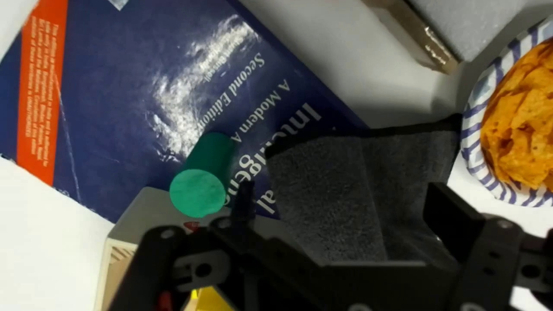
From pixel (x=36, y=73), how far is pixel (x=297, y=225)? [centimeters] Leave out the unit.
18.8
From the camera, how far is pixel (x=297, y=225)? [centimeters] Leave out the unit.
19.3
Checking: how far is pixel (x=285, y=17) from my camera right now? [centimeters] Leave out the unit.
22.7
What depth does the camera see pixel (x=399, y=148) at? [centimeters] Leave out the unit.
22.3
